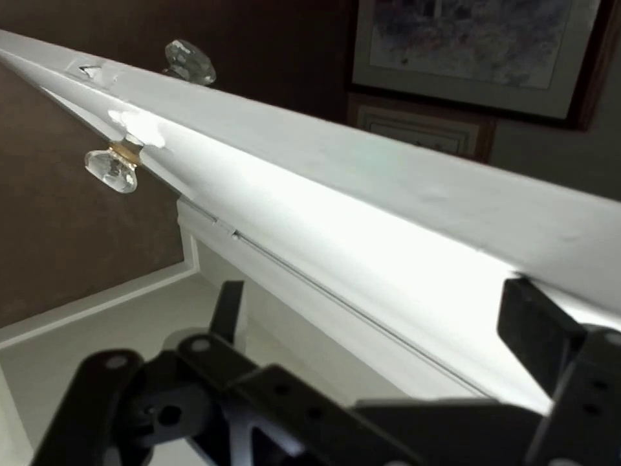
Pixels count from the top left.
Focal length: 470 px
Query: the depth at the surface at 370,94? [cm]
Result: Roughly 174.3 cm.
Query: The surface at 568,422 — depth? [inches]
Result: Roughly 3.3 in.
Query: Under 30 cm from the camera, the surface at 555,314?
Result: Yes.
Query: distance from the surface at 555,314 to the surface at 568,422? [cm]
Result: Roughly 5.6 cm.
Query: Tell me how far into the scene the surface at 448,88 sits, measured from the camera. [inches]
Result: Roughly 61.4 in.
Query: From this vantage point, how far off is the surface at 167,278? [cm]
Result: Roughly 155.1 cm.
